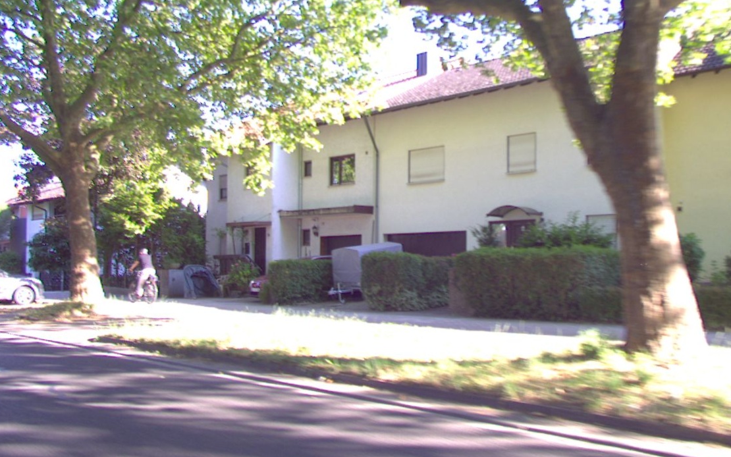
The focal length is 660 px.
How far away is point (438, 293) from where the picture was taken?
66.1 feet

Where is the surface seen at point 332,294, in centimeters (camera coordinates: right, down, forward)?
(-108, 216, 2222)

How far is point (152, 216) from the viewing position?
27477 mm

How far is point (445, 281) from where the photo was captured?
2011 centimetres

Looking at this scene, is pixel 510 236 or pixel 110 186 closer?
pixel 510 236

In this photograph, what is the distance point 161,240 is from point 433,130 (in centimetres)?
1225

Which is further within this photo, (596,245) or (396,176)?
(396,176)

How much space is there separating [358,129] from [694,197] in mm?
13094

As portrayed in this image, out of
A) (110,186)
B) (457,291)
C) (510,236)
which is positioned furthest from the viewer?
(110,186)

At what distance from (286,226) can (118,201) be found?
8.15m

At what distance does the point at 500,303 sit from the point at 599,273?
96.3 inches

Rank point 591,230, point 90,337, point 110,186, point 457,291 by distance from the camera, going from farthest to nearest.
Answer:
1. point 110,186
2. point 591,230
3. point 457,291
4. point 90,337

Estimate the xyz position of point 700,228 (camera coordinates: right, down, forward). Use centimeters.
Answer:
(977, 0, 1863)

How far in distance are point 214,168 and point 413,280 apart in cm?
617

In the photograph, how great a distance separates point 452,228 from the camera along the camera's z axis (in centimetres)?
2333

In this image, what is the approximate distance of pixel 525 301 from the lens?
50.9ft

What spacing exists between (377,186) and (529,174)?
6691 millimetres

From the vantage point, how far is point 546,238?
1827cm

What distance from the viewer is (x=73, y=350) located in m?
11.5

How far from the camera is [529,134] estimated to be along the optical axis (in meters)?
21.5

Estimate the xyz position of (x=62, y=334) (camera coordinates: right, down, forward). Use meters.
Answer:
(-6.35, 2.17, 14.15)

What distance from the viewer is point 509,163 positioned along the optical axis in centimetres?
2194
